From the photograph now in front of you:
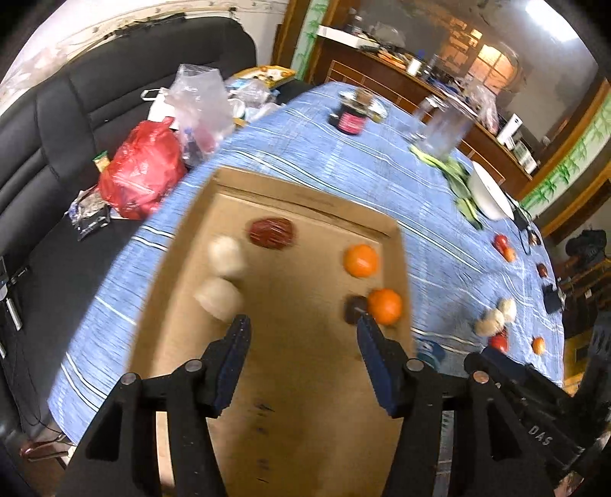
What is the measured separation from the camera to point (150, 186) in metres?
0.462

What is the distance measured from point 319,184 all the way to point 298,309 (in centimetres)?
16.8

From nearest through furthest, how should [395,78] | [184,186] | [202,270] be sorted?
[202,270], [184,186], [395,78]

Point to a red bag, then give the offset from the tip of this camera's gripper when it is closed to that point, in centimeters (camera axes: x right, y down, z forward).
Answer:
(141,168), offset (-38.8, -24.6, 29.8)

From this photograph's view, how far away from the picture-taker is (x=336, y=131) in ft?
1.224

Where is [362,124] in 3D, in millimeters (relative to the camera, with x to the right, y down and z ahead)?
(103, -237, 364)

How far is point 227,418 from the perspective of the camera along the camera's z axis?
0.449 ft

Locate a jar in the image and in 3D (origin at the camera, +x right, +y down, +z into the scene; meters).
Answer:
[351,118], at (0.082, -0.241, 0.351)

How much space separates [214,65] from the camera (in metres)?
0.712

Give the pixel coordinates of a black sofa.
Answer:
(46, 126)

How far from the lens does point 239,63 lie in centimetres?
80.5

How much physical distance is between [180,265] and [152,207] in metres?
0.454

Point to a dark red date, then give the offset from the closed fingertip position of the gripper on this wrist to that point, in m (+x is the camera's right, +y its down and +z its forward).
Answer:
[272,233], offset (-0.028, -0.056, 0.074)

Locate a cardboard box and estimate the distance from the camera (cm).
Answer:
(305, 420), 15.2 cm

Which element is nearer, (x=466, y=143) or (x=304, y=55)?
(x=466, y=143)

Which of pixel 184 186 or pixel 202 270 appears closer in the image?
pixel 202 270

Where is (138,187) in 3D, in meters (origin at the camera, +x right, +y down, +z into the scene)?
(-0.400, -0.170, 0.444)

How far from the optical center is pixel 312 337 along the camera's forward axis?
18.9cm

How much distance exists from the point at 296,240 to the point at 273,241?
3.3 cm

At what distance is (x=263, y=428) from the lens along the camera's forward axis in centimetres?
14.1

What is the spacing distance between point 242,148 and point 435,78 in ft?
3.533

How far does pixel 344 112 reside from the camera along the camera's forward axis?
34.8 centimetres

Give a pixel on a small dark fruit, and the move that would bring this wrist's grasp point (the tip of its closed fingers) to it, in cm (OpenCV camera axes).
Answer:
(353,309), offset (4.2, 0.9, 6.5)
